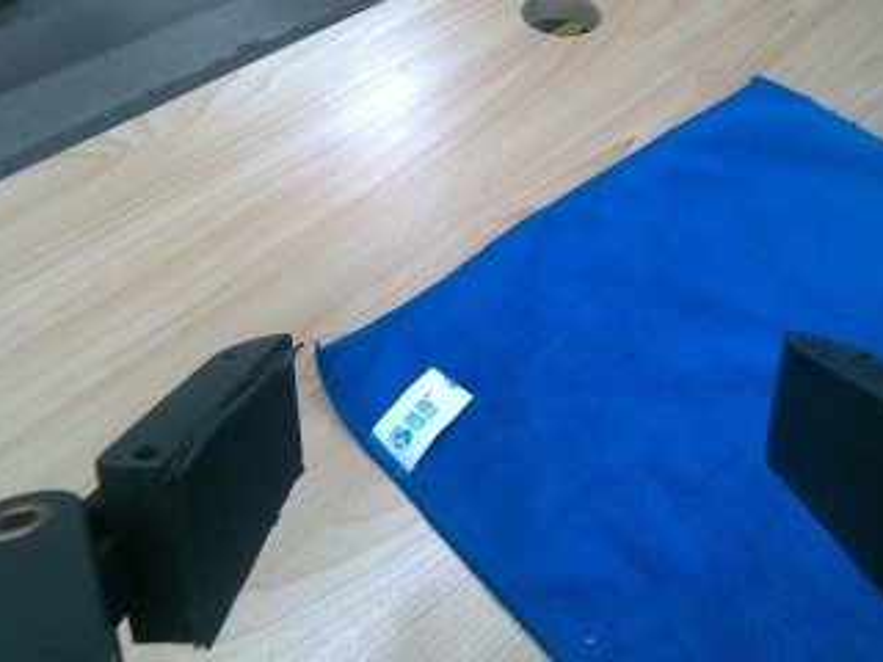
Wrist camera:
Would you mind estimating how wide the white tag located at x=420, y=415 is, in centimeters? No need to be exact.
2 centimeters
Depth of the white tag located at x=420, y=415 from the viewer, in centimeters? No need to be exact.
22 centimeters
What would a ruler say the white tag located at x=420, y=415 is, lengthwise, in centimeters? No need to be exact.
4 centimeters
